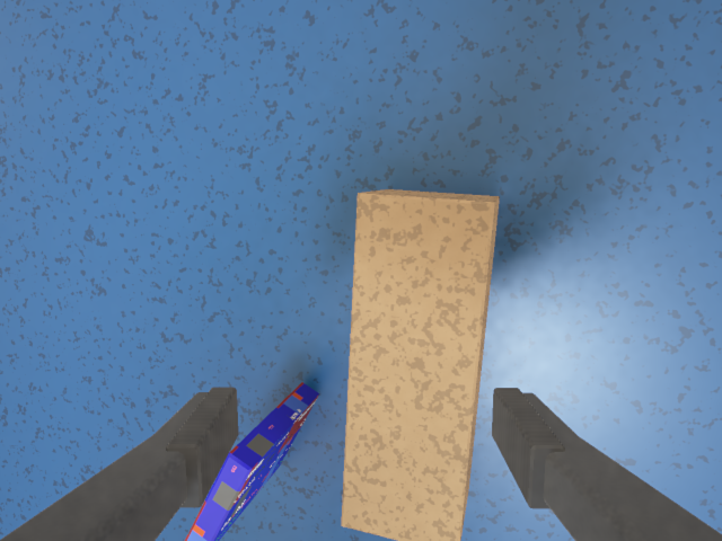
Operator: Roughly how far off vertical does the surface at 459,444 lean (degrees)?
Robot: 90
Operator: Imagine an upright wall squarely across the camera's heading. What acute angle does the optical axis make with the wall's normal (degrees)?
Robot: 70
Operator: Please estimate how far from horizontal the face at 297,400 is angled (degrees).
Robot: 90
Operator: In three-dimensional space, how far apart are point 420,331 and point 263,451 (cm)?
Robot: 6.7
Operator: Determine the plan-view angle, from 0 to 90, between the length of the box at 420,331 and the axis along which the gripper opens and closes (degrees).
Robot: 87
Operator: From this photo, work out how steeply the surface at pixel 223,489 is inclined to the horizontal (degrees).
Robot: 0
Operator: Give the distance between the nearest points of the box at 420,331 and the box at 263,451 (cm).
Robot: 2.4
